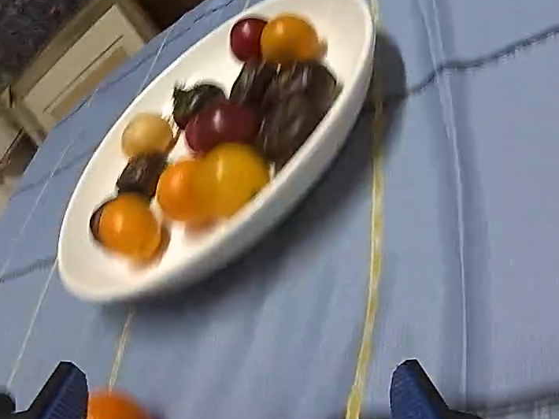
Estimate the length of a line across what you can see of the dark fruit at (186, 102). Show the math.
Real span ≈ 3.6 cm
Opposite edges: (172, 114), (211, 83)
Apparent span = √((211 - 172)² + (114 - 83)²) = 50 px
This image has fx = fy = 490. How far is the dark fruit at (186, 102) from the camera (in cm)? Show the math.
Depth = focal length × real span / apparent span = 490 × 3.6 / 50 = 35.3 cm
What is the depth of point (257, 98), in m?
0.278
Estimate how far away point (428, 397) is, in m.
0.094
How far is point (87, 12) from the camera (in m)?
1.206
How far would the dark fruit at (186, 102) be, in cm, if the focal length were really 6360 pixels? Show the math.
Depth = focal length × real span / apparent span = 6360 × 3.6 / 50 = 457.9 cm
